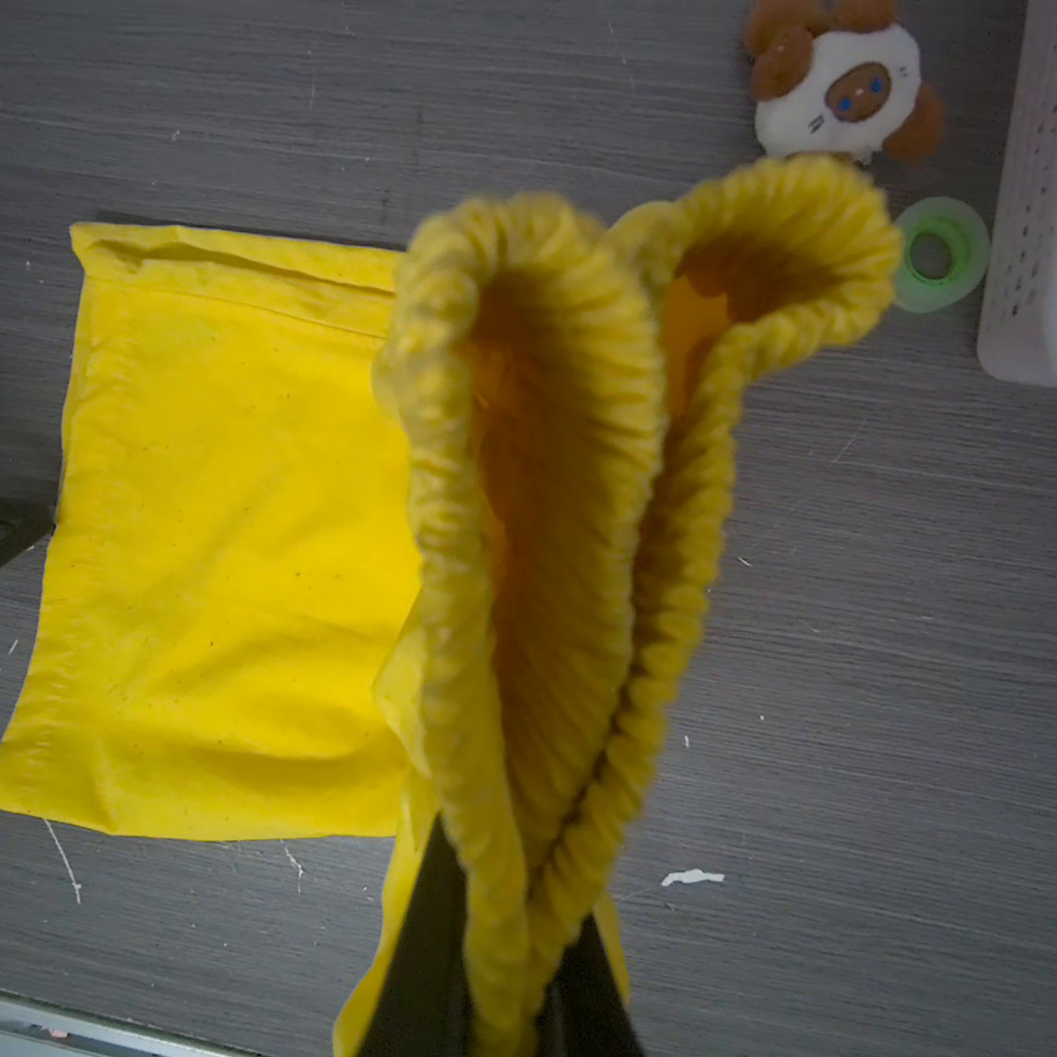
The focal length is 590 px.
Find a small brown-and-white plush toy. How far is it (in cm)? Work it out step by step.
Location: (842, 93)
Edge pixels: (752, 82), (923, 82)
Apparent size = 923 - 752 = 171 px
Real size: about 7.4 cm
Depth = focal length * real size / apparent size = 590 * 7.4 / 171 = 25.5 cm
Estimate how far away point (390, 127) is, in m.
0.326
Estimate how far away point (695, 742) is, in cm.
32.6
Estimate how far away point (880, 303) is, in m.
0.074
